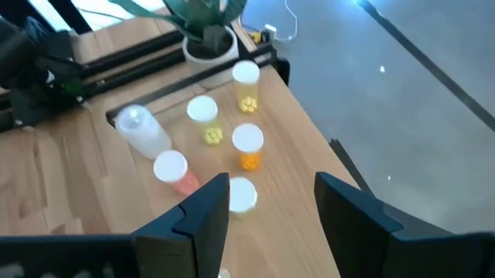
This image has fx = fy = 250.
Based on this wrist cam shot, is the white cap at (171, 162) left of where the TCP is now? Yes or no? Yes
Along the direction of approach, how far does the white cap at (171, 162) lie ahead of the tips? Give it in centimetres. 8.9
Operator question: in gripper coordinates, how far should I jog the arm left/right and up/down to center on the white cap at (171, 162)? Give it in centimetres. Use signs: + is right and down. [-7.7, 3.4]
